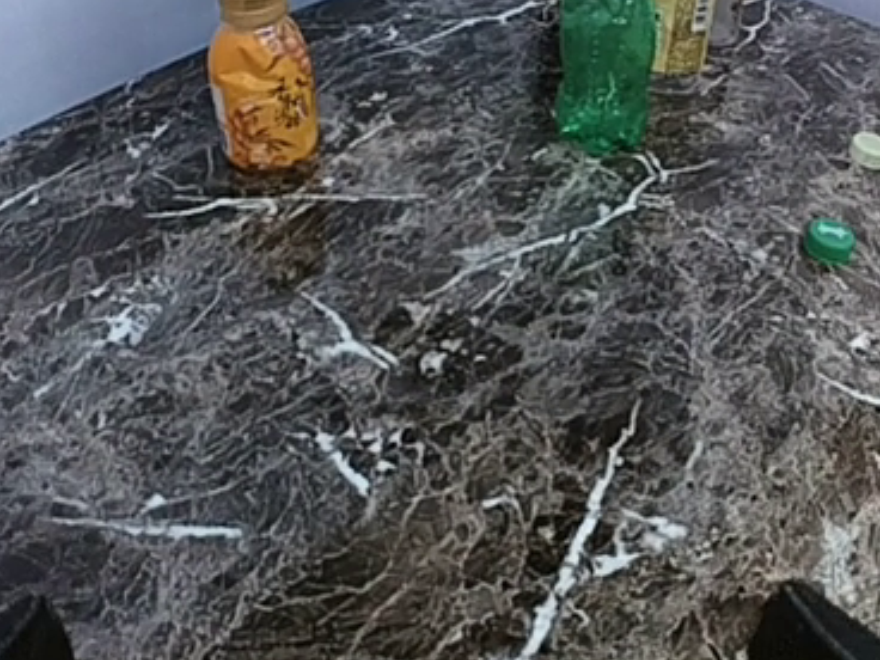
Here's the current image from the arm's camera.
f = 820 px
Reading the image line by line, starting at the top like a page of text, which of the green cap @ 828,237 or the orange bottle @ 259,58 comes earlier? The orange bottle
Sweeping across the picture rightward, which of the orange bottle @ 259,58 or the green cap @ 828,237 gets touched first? The orange bottle
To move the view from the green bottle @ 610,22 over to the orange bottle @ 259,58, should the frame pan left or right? Left
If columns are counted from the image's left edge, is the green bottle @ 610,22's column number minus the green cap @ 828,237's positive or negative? Negative
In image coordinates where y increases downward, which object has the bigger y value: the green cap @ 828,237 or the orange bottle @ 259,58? The green cap
